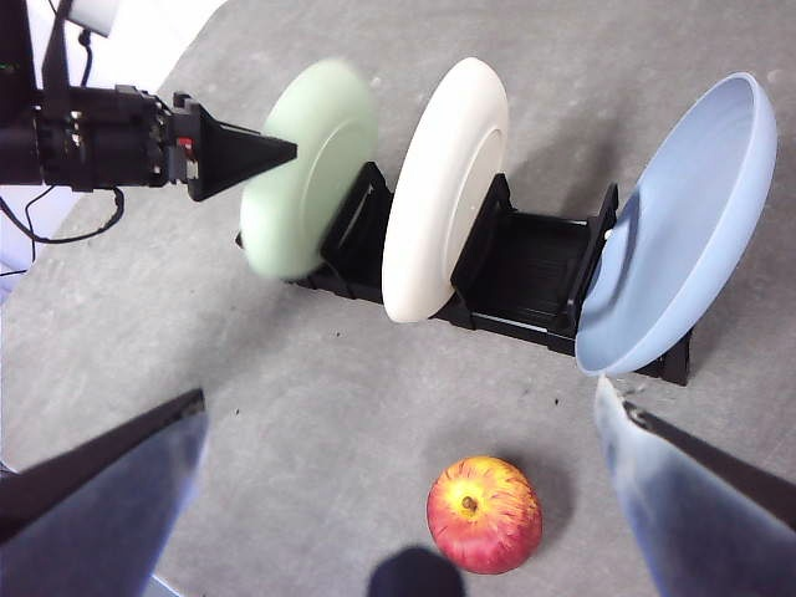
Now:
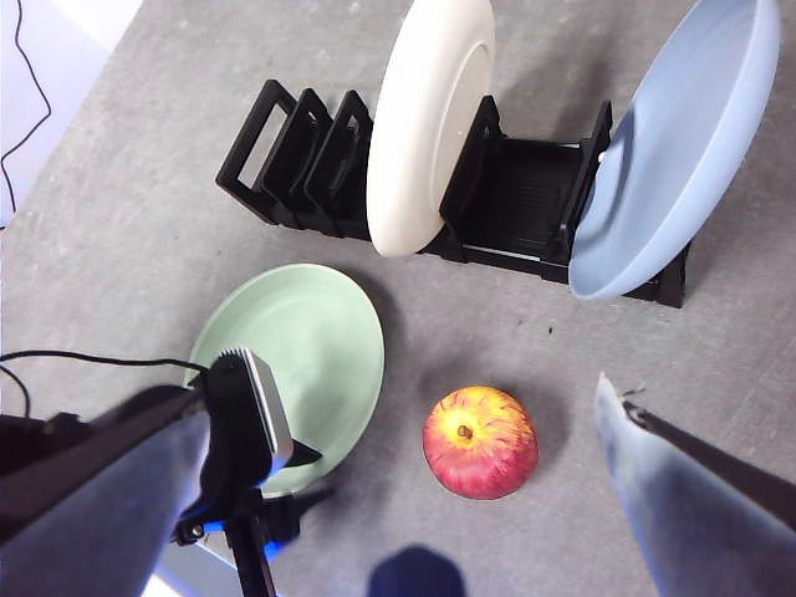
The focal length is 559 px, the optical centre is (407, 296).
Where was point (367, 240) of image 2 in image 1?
[378, 303]
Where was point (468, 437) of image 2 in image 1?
[472, 509]
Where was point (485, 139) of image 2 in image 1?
[496, 213]
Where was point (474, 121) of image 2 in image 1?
[486, 197]
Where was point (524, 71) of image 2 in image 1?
[534, 149]
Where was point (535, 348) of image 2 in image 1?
[541, 419]
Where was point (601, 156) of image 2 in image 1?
[607, 233]
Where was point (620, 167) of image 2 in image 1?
[625, 246]
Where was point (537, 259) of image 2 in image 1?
[545, 330]
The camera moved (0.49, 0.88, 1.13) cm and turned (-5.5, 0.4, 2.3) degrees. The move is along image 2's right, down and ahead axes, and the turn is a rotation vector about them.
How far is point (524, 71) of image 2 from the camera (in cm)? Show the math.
In image 1: (534, 149)
Lens distortion: small
Without the rotation = (534, 149) rotated by (5.5, -0.4, -2.3) degrees = (527, 85)
Shift in y = 85 - 71 = 14 px
Pixels from centre = 85 - 296 = -211 px
Depth = (focal length * move down - pixels from centre * move ahead) / shift = (559 * 0.88 - (-211) * 1.13) / 14 = (491.92 - (-238.43)) / 14 = 730.35 / 14 = 52.2 cm
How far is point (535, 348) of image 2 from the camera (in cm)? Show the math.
In image 1: (541, 419)
Lens distortion: small
Without the rotation = (541, 419) rotated by (5.5, -0.4, -2.3) degrees = (538, 358)
Shift in y = 358 - 348 = 10 px
Pixels from centre = 358 - 296 = 62 px
Depth = (focal length * move down - pixels from centre * move ahead) / shift = (559 * 0.88 - 62 * 1.13) / 10 = (491.92 - 70.06) / 10 = 421.86 / 10 = 42.2 cm
